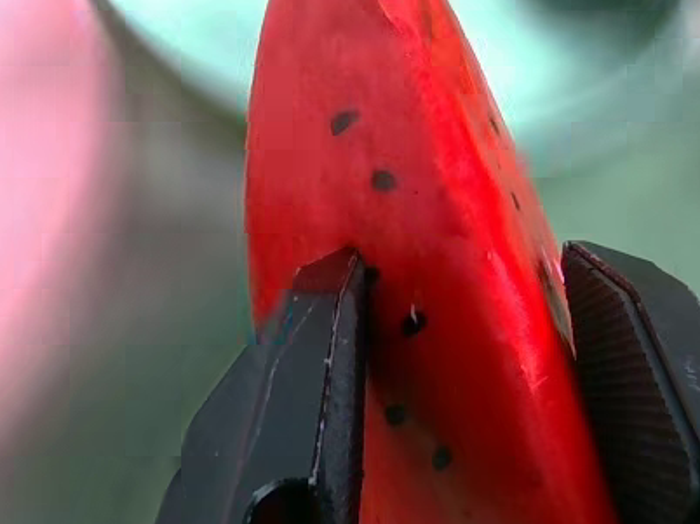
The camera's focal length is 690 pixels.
(1) distance camera the point at (491, 291)
Round it. Write numbers in words.
Solution: Seven centimetres
(2) What's the camera's distance to the point at (448, 214)? Round it. Write numbers in words.
Solution: Eight centimetres
(3) Distance between the point at (551, 509) and the point at (427, 284) please
Round it. Write numbers in words.
Solution: Three centimetres
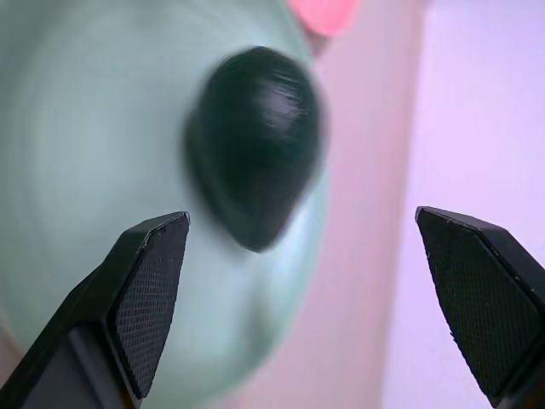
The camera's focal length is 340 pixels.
(4) distance camera the point at (21, 61)
Round it. Write numbers in words.
Solution: Nine centimetres
(5) What's the camera's distance to the point at (237, 27)? Round it. Write numbers in words.
Solution: Eighteen centimetres
(6) Distance between the point at (160, 72) and the point at (19, 152) please
Round it. Write numbers in words.
Solution: Seven centimetres
